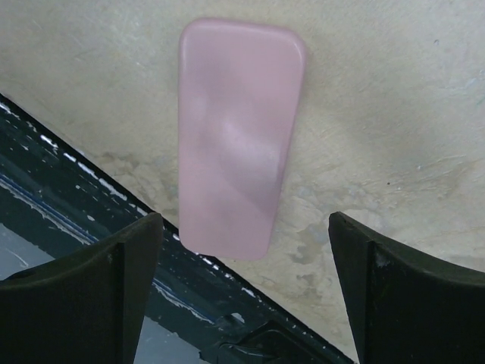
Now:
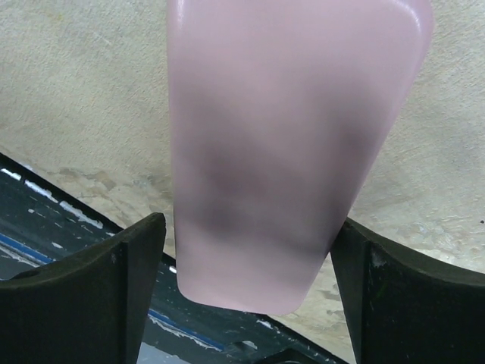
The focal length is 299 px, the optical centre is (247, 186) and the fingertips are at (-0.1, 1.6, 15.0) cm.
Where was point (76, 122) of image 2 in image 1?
[118, 119]
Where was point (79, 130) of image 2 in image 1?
[120, 125]
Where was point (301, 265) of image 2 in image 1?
[262, 220]
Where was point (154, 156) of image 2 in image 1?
[167, 141]
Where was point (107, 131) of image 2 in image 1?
[138, 124]
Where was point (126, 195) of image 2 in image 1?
[145, 172]
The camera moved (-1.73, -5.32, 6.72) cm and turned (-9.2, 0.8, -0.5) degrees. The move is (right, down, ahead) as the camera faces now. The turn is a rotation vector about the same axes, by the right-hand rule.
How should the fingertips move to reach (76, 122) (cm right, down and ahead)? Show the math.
Match in image 1: (118, 119)
Lens distortion: small
With the camera's turn undone = (118, 119) rotated by (9.2, -0.8, 0.5) degrees = (107, 64)
Shift in y = 64 − 122 = -58 px
Pixels from centre = 64 − 186 = -122 px
Depth = (focal length × move down − pixels from centre × move ahead) / shift = (299 × (-5.32) − (-122) × 6.72) / (-58) = (-1590.68 − (-819.84)) / (-58) = -770.84 / (-58) = 13.3 cm
Right of the camera = (x − centre x) × depth / focal length = (76 − 247) × 13.3 / 299 = -7.6 cm
Down from the camera = (y − centre y) × depth / focal length = (122 − 186) × 13.3 / 299 = -2.8 cm
From the fingertips = (right, down, depth) − fingertips = (-7.6, -2.8, 13.3) − (-0.1, 1.6, 15.0) = (-7.5, -4.4, -1.7) cm
Between the fingers? no
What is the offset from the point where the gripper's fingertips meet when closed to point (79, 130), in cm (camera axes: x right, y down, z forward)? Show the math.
Match in image 1: (120, 125)
Lens distortion: small
With the camera's turn undone = (120, 125) rotated by (9.2, -0.8, 0.5) degrees = (110, 71)
Shift in y = 71 − 130 = -59 px
Pixels from centre = 71 − 186 = -115 px
Depth = (focal length × move down − pixels from centre × move ahead) / shift = (299 × (-5.32) − (-115) × 6.72) / (-59) = (-1590.68 − (-772.8)) / (-59) = -817.88 / (-59) = 13.9 cm
Right of the camera = (x − centre x) × depth / focal length = (79 − 247) × 13.9 / 299 = -7.8 cm
Down from the camera = (y − centre y) × depth / focal length = (130 − 186) × 13.9 / 299 = -2.6 cm
From the fingertips = (right, down, depth) − fingertips = (-7.8, -2.6, 13.9) − (-0.1, 1.6, 15.0) = (-7.7, -4.2, -1.1) cm
Between the fingers? no
